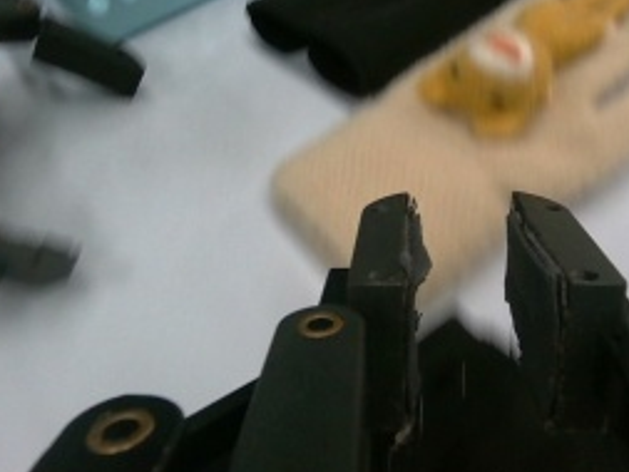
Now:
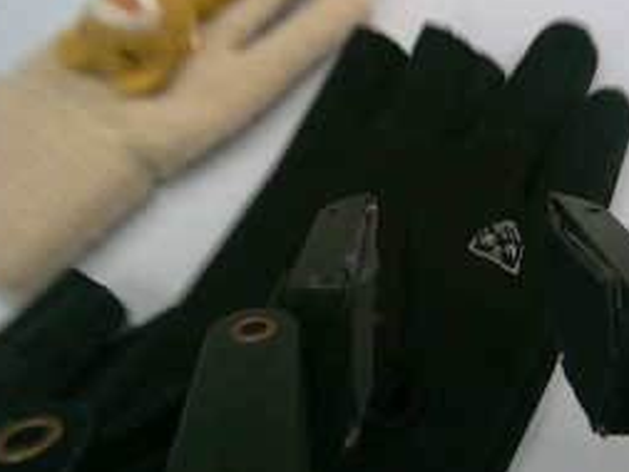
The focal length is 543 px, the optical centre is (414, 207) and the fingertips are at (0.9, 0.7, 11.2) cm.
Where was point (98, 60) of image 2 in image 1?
[460, 101]
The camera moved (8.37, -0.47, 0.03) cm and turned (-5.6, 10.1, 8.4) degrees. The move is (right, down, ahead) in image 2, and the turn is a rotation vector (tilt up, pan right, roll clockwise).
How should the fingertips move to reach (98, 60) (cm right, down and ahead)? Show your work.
Match in image 1: (460, 101)
Lens distortion: small
Without the rotation = (460, 101) rotated by (5.6, -10.1, -8.4) degrees = (344, 46)
Shift in x = 344 - 98 = 246 px
Pixels from centre = 344 - 414 = -70 px
Depth = (focal length * move right - pixels from centre * move ahead) / shift = (543 * 8.37 - (-70) * 0.03) / 246 = (4544.91 - (-2.1)) / 246 = 4547.01 / 246 = 18.5 cm
Right of the camera ≈ -10.9 cm
Down from the camera ≈ -5.1 cm
From the fingertips = (right, down, depth) - fingertips = (-10.9, -5.1, 18.5) - (0.9, 0.7, 11.2) = (-11.8, -5.8, 7.3) cm
Between the fingers? no
